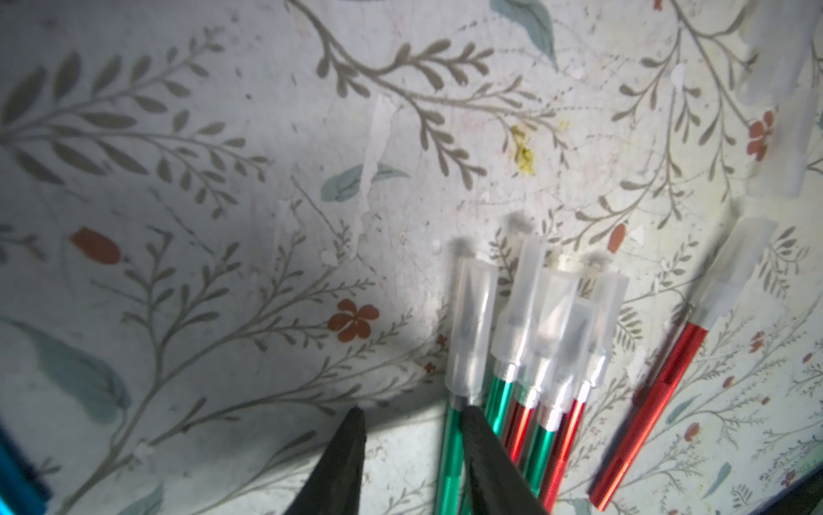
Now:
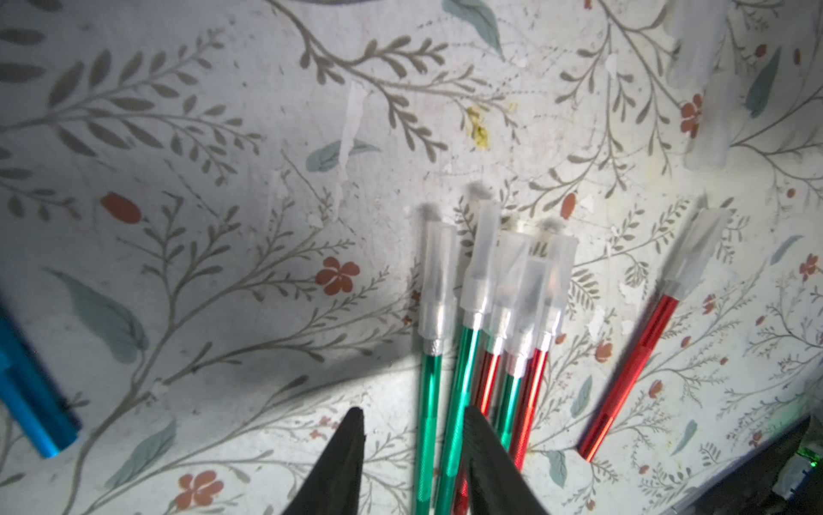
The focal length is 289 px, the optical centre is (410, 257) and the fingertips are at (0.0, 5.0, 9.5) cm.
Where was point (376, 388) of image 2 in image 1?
[392, 441]
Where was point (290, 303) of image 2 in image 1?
[298, 352]
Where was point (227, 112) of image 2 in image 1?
[227, 130]
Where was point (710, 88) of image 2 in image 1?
[783, 104]
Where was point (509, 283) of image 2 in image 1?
[549, 330]
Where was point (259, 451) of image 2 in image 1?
[259, 513]
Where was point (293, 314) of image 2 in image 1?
[301, 364]
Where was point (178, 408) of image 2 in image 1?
[165, 471]
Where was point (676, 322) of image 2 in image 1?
[720, 362]
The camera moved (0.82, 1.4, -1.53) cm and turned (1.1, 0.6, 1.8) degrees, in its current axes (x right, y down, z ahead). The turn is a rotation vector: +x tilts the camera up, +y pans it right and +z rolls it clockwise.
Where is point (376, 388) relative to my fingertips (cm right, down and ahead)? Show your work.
In image 1: (392, 441)
Lens distortion: small
Corrected for the turn = (392, 441) rotated by (-1.1, -0.6, -1.8) degrees = (395, 450)
Disparity in y = 450 - 388 = 62 px
Pixels from centre = 450 - 257 = 193 px
Depth = (focal length · move down - pixels from centre · move ahead) / disparity = (289 · 1.4 - 193 · (-1.53)) / 62 = (404.6 - (-295.29)) / 62 = 699.89 / 62 = 11.3 cm
Right of the camera ≈ -1.3 cm
Down from the camera ≈ 4.8 cm
Offset = (right, down, depth) - fingertips = (-1.3, 4.8, 11.3) - (0.0, 5.0, 9.5) = (-1.3, -0.2, 1.8) cm
If I closed now, would that point be between the fingertips? no
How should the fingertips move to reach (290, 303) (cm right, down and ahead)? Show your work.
In image 1: (298, 352)
Lens distortion: small
Corrected for the turn = (298, 352) rotated by (-1.1, -0.6, -1.8) degrees = (297, 362)
Disparity in y = 362 - 303 = 59 px
Pixels from centre = 362 - 257 = 105 px
Depth = (focal length · move down - pixels from centre · move ahead) / disparity = (289 · 1.4 - 105 · (-1.53)) / 59 = (404.6 - (-160.65)) / 59 = 565.25 / 59 = 9.6 cm
Right of the camera = (x - centre x) · depth / focal length = (290 - 410) · 9.6 / 289 = -4.0 cm
Down from the camera = (y - centre y) · depth / focal length = (303 - 257) · 9.6 / 289 = 1.5 cm
Offset = (right, down, depth) - fingertips = (-4.0, 1.5, 9.6) - (0.0, 5.0, 9.5) = (-4.0, -3.5, 0.1) cm
If I closed now, would that point be between the fingertips? no
